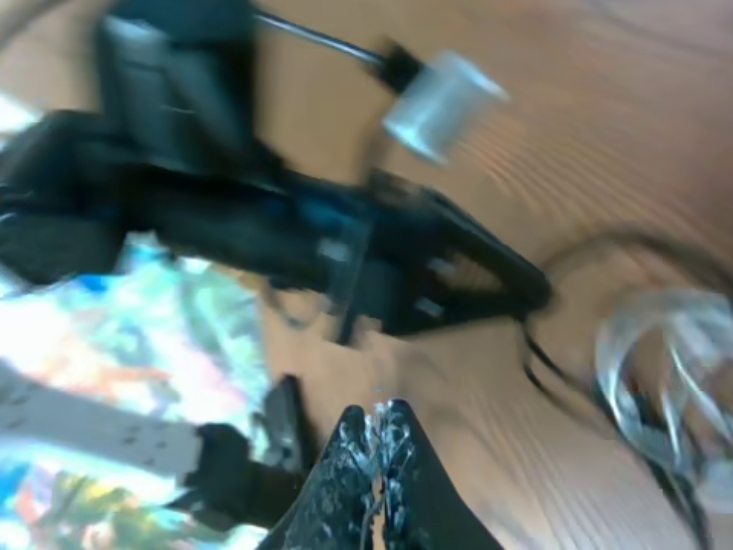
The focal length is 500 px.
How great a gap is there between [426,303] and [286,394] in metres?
0.502

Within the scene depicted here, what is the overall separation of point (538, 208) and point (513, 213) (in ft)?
0.098

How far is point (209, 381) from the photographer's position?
3.799ft

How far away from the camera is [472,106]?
0.202 m

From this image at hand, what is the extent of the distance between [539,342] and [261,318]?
1.968 feet

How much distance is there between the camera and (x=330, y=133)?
0.931m

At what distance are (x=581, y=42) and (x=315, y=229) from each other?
54.6 centimetres

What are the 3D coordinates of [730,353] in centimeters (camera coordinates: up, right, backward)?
(-5.2, 24.1, -32.7)

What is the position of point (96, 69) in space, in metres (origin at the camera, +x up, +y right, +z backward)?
(0.077, -0.101, -0.184)

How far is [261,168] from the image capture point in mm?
220

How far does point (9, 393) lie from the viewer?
0.391m

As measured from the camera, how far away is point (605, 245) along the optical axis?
440 mm

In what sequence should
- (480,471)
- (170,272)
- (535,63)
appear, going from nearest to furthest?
1. (480,471)
2. (535,63)
3. (170,272)

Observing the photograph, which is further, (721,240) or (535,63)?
(535,63)

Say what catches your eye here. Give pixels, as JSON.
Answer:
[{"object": "blurred cables", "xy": [700, 394]}]

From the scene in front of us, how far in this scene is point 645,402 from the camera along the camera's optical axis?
0.353 m

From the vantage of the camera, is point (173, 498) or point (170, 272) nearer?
point (173, 498)

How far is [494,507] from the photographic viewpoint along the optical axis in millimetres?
401
